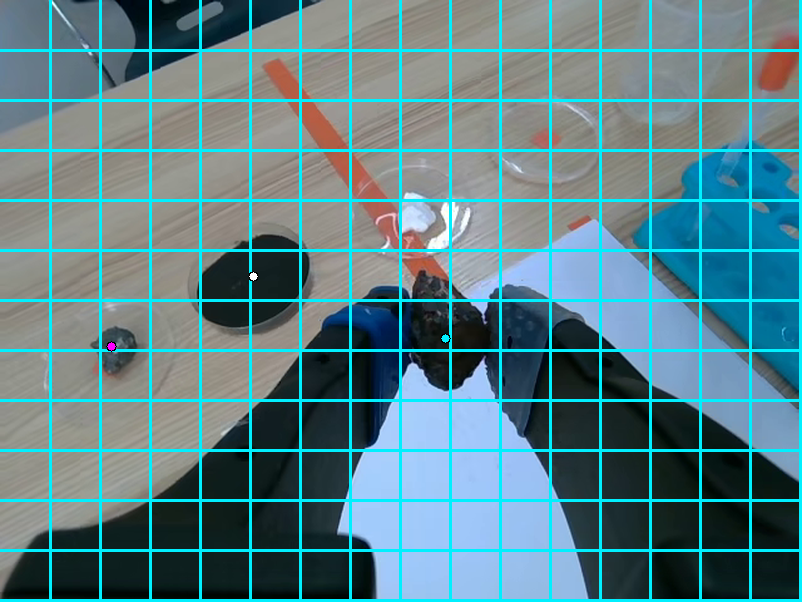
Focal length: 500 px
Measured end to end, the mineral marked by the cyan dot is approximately 3.2 cm.
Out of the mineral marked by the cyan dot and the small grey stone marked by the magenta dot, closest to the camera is the mineral.
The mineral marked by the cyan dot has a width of 2.2 cm.
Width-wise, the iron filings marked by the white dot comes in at 8.4 cm.
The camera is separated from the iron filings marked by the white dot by 35.7 cm.
